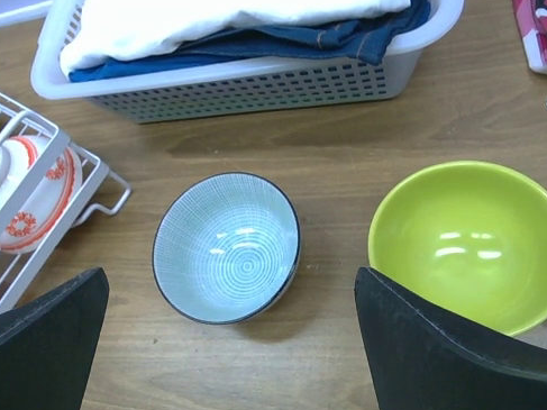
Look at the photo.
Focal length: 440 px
Between pixel 376,37 and the pale blue-grey bowl at 226,246, the one lying at greater depth is the pale blue-grey bowl at 226,246.
Pixel 439,316 lies at roughly 10.0 centimeters from the camera.
From the viewpoint of this photo, pixel 208,297 is 32.3 centimeters away.
The distance from the camera to pixel 267,196 is 32.6 centimeters.
